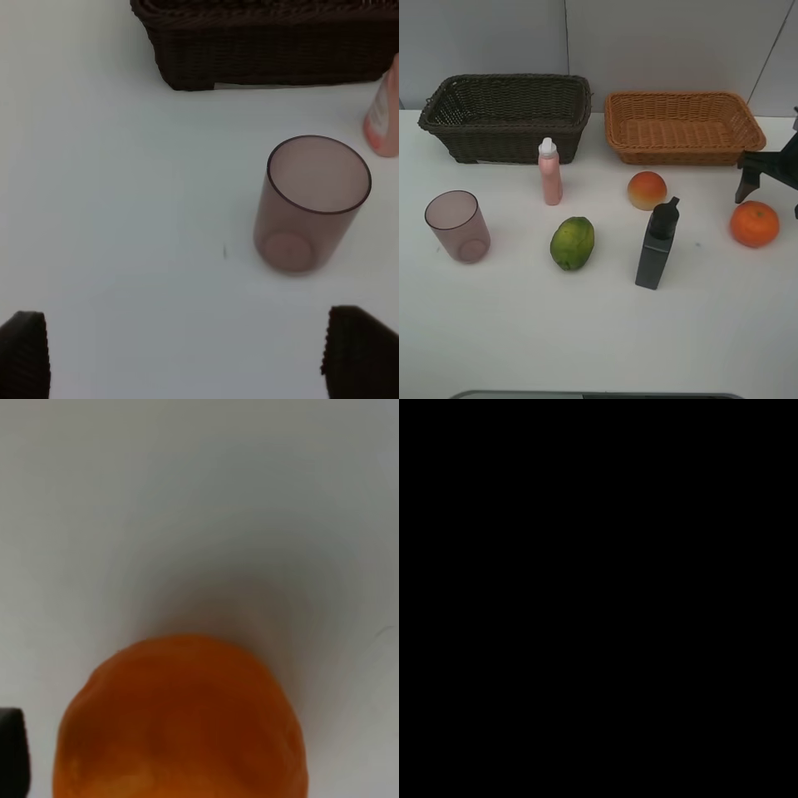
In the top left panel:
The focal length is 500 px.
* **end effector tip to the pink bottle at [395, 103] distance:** 38.0 cm
